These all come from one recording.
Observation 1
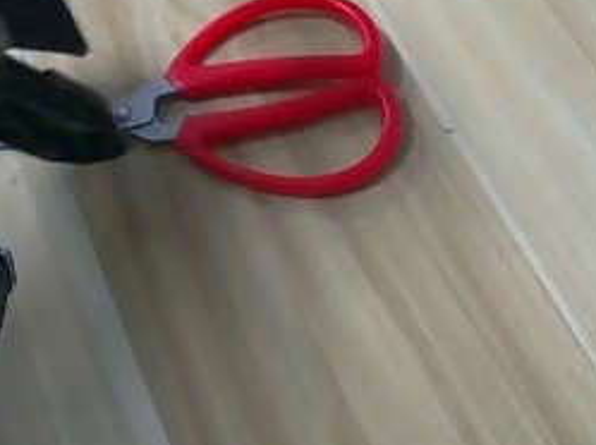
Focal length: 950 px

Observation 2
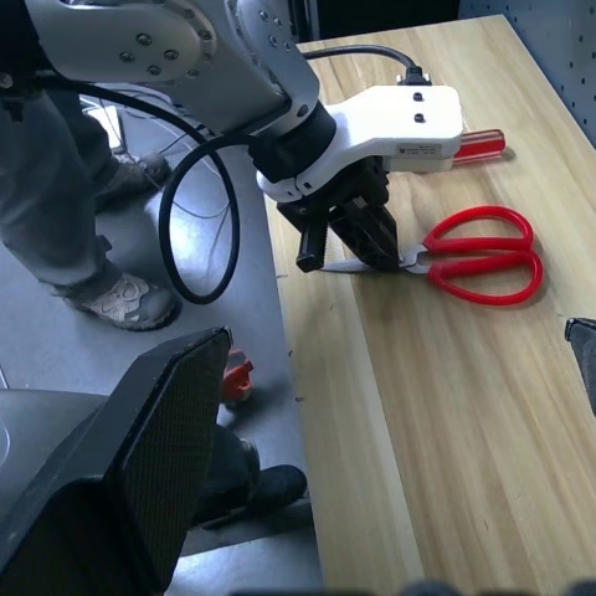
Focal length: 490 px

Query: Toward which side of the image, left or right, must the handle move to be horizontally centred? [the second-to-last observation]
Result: Right.
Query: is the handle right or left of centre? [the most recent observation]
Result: Right.
